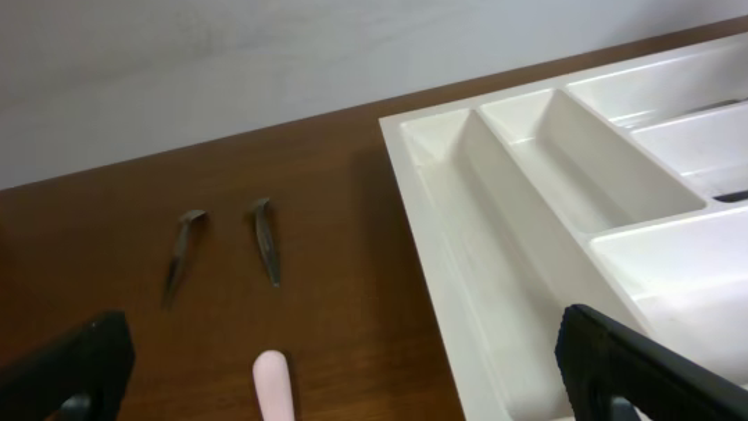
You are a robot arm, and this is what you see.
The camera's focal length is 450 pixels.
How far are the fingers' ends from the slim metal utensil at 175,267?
34.8 centimetres

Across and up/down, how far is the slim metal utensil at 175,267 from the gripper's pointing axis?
15.5 centimetres left, then 18.2 centimetres down

